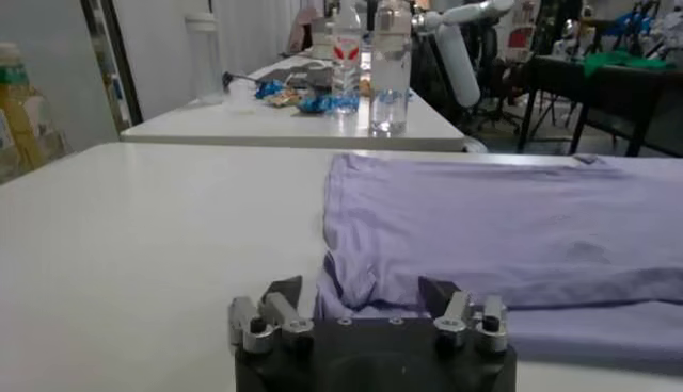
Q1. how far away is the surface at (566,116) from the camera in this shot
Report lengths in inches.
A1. Around 147.7 inches.

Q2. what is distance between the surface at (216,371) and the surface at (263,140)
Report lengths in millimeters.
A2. roughly 446 millimeters

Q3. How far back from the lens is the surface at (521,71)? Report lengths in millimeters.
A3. Approximately 2846 millimeters.

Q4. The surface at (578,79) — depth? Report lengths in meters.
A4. I'd say 2.235 meters.

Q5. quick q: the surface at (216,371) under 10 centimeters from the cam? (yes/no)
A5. no

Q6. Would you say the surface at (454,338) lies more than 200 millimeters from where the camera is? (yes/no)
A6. no

